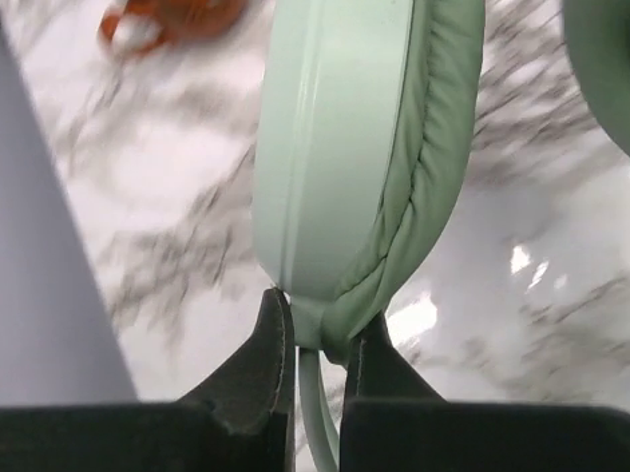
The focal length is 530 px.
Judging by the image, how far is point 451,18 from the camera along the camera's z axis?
108 mm

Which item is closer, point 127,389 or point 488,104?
point 488,104

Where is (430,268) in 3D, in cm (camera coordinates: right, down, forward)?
(6.6, 1.8, 29.6)

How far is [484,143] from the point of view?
0.965ft

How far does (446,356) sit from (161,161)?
0.234m

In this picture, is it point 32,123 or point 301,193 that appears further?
point 32,123

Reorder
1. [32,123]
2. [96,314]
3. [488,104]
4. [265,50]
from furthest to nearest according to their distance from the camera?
[32,123] > [96,314] > [265,50] > [488,104]

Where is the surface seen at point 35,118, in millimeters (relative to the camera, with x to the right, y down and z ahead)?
(-221, -93, 435)

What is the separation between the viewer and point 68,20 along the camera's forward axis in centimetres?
43.0

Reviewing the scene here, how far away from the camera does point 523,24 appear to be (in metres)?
0.295

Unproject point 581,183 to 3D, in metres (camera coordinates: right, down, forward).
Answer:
(0.144, -0.028, 0.271)

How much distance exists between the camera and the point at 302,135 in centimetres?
10.4

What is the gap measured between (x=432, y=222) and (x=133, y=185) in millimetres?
317

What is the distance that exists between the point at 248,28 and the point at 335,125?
0.294m

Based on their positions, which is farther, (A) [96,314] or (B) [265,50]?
(A) [96,314]

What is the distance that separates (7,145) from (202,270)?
208mm

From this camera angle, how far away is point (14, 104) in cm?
44.9

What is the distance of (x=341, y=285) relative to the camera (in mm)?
114

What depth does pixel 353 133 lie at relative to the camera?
0.335 feet

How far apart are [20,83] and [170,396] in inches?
11.45

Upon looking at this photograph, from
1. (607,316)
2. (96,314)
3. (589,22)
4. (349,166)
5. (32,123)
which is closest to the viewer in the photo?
(349,166)

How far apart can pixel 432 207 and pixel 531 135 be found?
21.1cm

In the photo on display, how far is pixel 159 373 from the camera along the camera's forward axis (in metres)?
0.352
